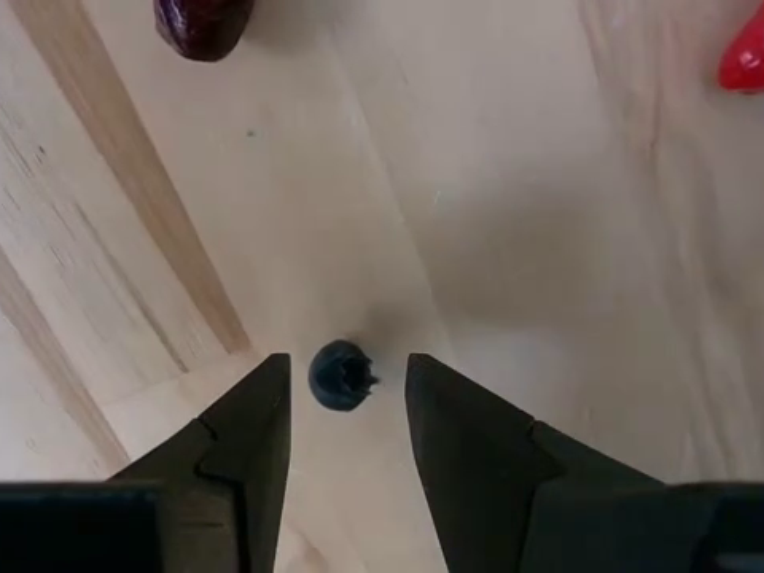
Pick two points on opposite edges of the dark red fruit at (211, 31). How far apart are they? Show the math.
Physical size ≈ 1.5 cm
Opposite edges: (158, 31), (242, 31)
Size in pixels = 242 - 158 = 84 px
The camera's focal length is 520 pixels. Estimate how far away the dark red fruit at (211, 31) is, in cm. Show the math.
Distance = focal length * physical size / size in pixels = 520 * 1.5 / 84 = 9.3 cm
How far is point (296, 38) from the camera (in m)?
0.104
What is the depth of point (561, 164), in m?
0.110
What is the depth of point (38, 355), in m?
0.128
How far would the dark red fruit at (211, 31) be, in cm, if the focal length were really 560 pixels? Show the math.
Distance = focal length * physical size / size in pixels = 560 * 1.5 / 84 = 10.0 cm
